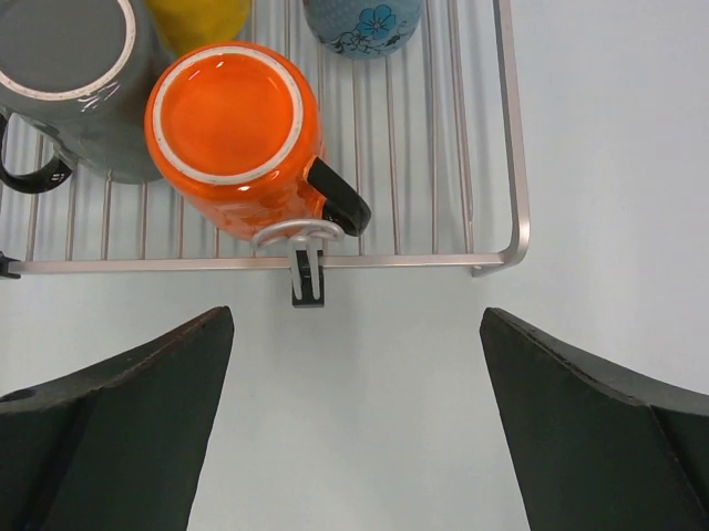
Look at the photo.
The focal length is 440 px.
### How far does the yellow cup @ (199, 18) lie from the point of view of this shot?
27.2 cm

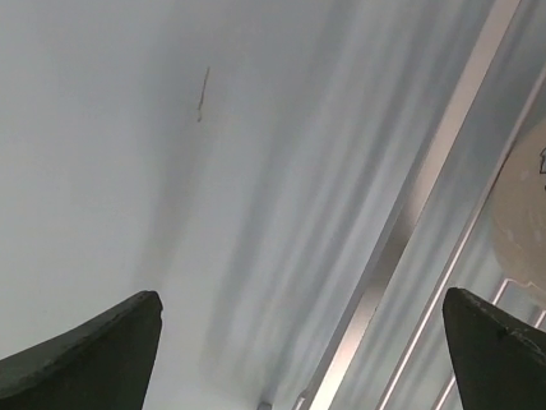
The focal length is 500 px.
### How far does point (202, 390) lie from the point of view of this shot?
26.7 cm

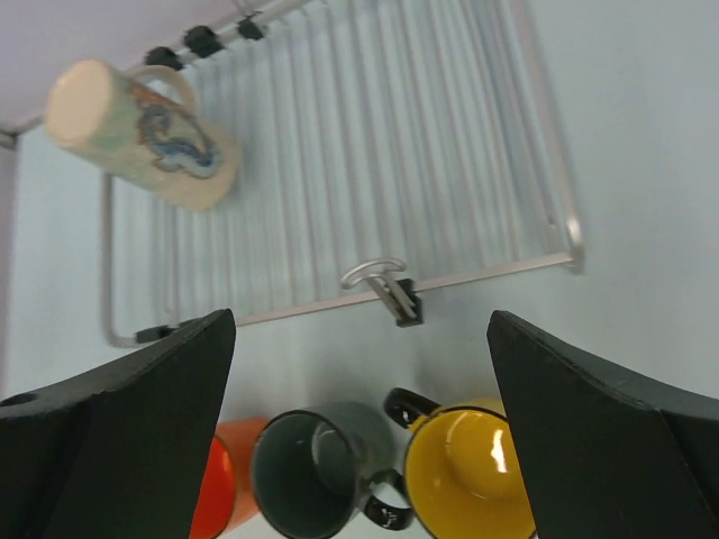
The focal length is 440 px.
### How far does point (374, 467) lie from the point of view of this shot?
32.3 cm

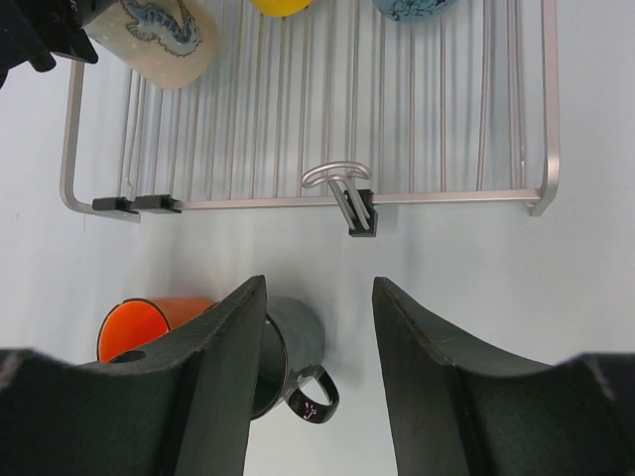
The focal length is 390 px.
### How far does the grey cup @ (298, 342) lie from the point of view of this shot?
29.8 cm

